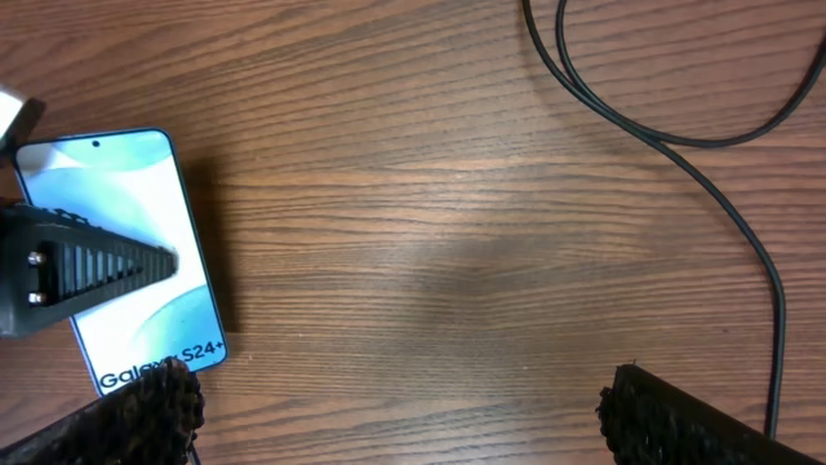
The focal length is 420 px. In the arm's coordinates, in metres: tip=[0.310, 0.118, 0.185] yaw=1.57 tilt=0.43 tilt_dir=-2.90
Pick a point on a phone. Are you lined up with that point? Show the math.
Phone: pixel (105, 176)
Where the gripper would land: (441, 278)
Gap right in the picture ≈ -0.187 m
Gap up in the picture ≈ 0.063 m
Picture right, in the arm's axes = (cos(yaw), sin(yaw)) = (cos(1.57), sin(1.57)) = (0.001, 1.000)
Picture up, in the arm's axes = (-sin(yaw), cos(yaw)) = (-1.000, 0.001)
Move = gap right × picture right + gap up × picture up = -0.187 × (0.001, 1.000) + 0.063 × (-1.000, 0.001) = (-0.063, -0.187) m
Target = tip + move = (0.310, 0.118) + (-0.063, -0.187) = (0.247, -0.069) m
Distance to move = √((-0.063)² + (-0.187)²) = 0.197 m
Lined up (within 0.02 m)? 0.197 ≥ 0.02, so no
